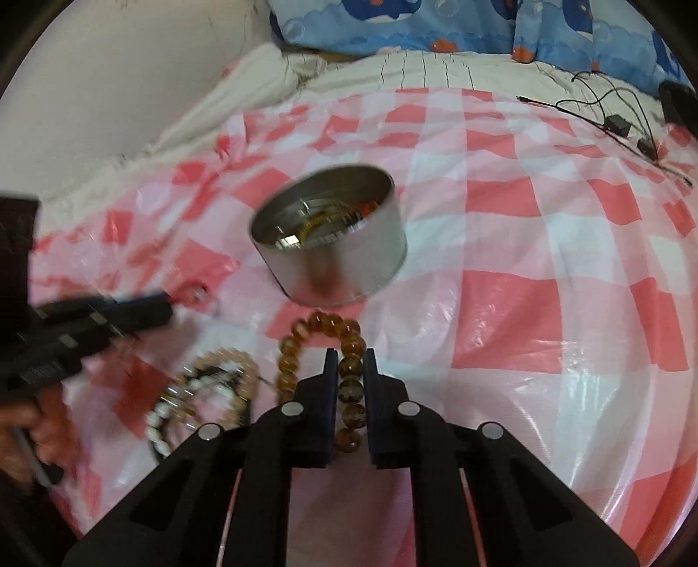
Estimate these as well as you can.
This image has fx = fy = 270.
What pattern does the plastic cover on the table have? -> Checks
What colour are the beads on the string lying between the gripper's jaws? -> Brown
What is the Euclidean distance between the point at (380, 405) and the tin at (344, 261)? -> ~80mm
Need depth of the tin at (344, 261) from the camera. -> ~141mm
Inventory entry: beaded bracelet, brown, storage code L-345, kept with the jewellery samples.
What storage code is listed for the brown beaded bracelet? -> The storage code listed for the brown beaded bracelet is L-345.
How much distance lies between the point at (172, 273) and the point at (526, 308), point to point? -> ~245mm
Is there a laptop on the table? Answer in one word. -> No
